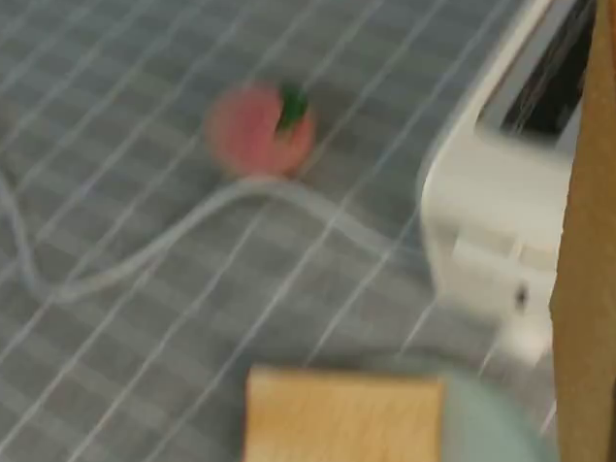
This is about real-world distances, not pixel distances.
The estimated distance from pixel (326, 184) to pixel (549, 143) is 10.0 inches.
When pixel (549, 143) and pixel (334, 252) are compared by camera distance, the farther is pixel (334, 252).
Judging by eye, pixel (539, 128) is 16.7 inches from the camera.
